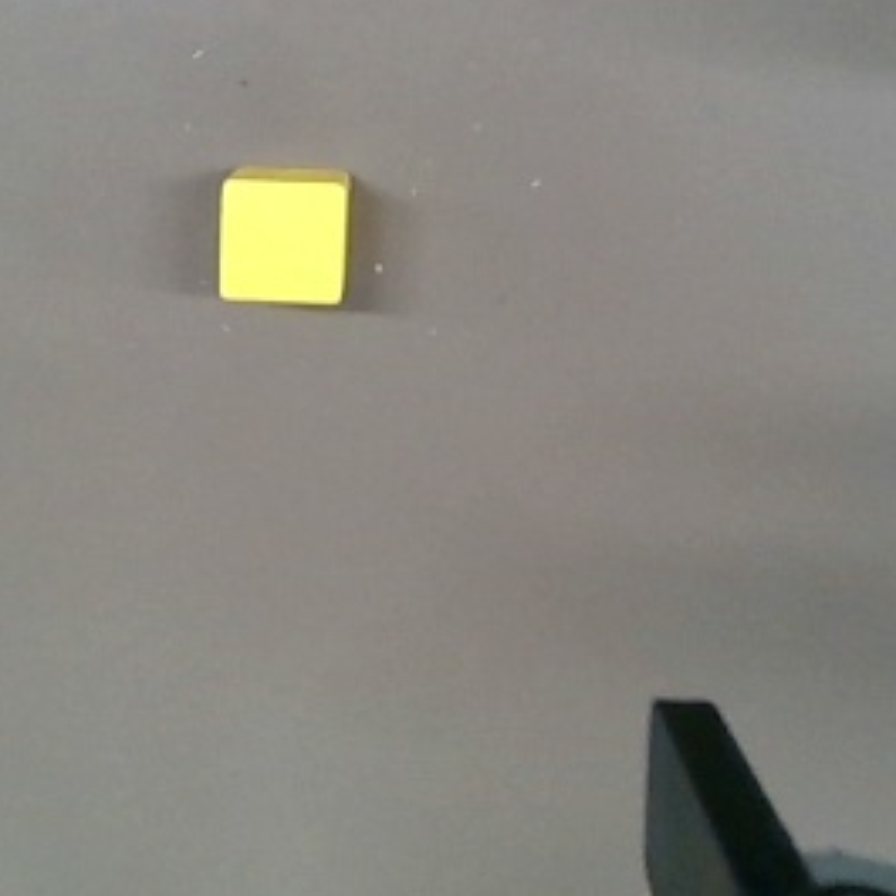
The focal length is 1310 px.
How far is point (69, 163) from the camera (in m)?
0.573
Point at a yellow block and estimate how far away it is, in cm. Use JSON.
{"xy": [282, 218], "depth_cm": 52.3}
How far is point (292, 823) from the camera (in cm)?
62.5
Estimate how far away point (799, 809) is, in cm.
61.1
